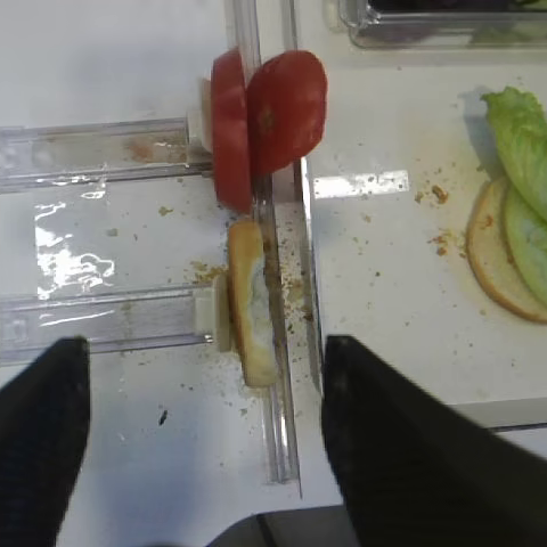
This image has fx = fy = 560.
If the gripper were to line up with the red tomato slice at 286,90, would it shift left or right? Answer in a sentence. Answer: The red tomato slice at 286,90 lies to the gripper's right.
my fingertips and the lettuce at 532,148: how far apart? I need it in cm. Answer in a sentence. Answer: The gap between the jaw tips and the lettuce at 532,148 is about 26.5 cm.
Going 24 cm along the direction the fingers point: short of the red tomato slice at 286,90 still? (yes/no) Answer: no
